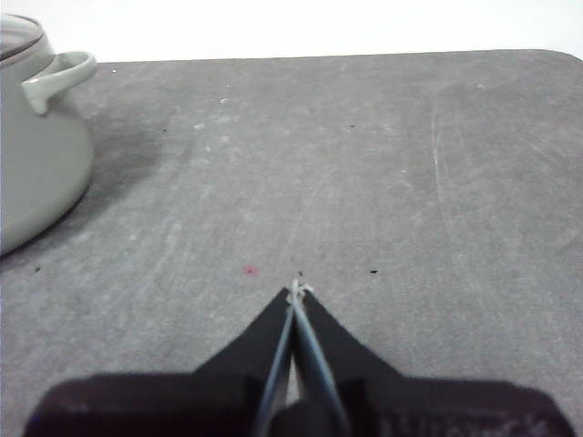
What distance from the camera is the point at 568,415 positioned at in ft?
0.68

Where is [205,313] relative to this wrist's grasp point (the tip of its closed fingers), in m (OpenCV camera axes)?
(-0.061, 0.033, 0.143)

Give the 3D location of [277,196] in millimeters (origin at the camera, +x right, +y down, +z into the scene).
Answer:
(-19, -19, 370)

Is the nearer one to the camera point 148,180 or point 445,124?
point 148,180

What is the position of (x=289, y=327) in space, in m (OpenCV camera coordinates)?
(-0.002, 0.028, 0.106)

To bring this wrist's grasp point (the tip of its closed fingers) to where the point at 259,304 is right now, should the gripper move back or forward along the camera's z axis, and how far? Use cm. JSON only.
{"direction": "forward", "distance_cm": 14.7}

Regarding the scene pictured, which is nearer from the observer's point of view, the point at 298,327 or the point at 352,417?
the point at 352,417

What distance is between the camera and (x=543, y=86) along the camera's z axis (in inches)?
21.86

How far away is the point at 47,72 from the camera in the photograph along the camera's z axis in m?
0.30

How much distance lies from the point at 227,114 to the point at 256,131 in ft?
0.22

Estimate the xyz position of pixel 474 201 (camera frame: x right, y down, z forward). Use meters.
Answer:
(0.150, -0.013, 0.353)

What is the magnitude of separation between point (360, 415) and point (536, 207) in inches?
13.50

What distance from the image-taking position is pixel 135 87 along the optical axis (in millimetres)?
608

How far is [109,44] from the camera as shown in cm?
70.1

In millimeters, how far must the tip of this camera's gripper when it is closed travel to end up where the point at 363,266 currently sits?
178

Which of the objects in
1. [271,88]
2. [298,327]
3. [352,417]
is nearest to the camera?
[352,417]

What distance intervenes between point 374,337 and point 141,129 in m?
0.38

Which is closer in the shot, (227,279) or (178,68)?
(227,279)

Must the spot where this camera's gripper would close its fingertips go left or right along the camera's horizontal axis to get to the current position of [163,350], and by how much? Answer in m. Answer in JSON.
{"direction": "left", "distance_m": 0.081}

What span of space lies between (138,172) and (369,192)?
0.23 metres

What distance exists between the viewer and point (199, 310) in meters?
0.27

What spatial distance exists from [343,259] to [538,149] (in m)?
0.26

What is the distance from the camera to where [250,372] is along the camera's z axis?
0.257 feet

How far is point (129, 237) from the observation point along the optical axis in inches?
13.02

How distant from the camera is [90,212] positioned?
359mm

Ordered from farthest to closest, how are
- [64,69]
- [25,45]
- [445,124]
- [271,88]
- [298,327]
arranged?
1. [271,88]
2. [445,124]
3. [64,69]
4. [25,45]
5. [298,327]

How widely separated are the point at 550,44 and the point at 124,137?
0.68 m
